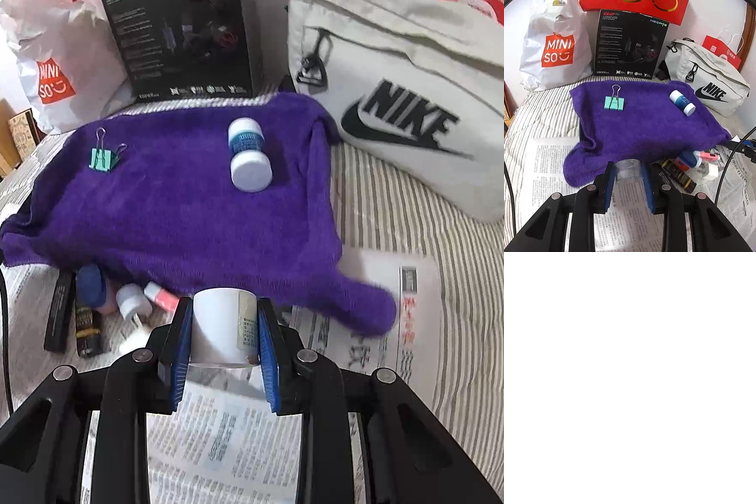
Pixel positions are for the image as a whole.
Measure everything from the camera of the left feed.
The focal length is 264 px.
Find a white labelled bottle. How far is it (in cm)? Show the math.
Position in the image: (224, 331)
Edge pixels: (192, 326), (256, 329)
Span in the image = sqrt((256 - 192)**2 + (329 - 326)**2) = 64 px
True span ~ 2.5 cm
Depth = focal length * true span / span in the image = 264 * 2.5 / 64 = 10.3 cm
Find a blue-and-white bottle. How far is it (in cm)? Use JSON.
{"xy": [248, 157], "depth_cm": 21.4}
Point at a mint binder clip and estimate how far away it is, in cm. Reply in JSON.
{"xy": [104, 158], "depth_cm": 29.3}
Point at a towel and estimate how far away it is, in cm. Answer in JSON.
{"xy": [169, 212], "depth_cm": 24.0}
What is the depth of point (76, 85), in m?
0.317
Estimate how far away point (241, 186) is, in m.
0.232
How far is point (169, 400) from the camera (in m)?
0.062
